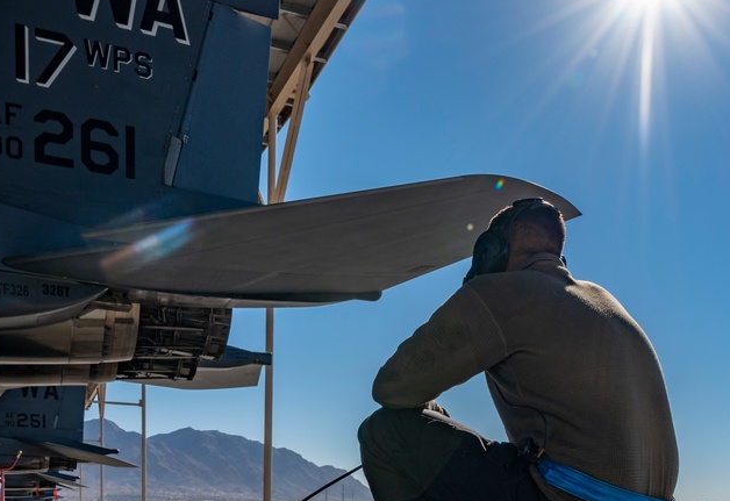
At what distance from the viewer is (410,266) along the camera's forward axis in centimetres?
455

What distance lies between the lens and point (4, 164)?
5136mm

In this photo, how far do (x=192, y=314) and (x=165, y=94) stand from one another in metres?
1.54

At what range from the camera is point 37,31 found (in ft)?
17.5

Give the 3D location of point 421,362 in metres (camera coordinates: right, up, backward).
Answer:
(0.16, -0.31, -2.21)

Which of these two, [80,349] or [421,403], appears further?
[80,349]

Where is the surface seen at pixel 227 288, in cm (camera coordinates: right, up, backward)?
(-81, -23, -480)

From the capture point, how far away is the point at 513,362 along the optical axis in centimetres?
225

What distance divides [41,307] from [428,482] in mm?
3324

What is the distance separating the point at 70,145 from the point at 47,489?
27647 millimetres

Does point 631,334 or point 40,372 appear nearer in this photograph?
point 631,334

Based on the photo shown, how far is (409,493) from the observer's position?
232 centimetres

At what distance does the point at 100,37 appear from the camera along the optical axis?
5.54 meters

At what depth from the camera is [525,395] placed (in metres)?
2.24

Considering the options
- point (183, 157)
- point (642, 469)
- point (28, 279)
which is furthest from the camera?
point (183, 157)

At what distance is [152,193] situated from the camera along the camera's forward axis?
558cm

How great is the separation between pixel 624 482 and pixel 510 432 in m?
0.38

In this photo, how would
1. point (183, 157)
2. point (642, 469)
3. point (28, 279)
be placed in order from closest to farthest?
point (642, 469) → point (28, 279) → point (183, 157)

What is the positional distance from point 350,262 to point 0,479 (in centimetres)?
1892

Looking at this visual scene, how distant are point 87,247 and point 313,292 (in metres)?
1.43

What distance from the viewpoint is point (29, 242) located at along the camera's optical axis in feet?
16.4

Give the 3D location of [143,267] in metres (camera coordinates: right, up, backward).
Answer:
(-1.26, -0.10, -4.64)

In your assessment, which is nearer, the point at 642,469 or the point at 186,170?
the point at 642,469
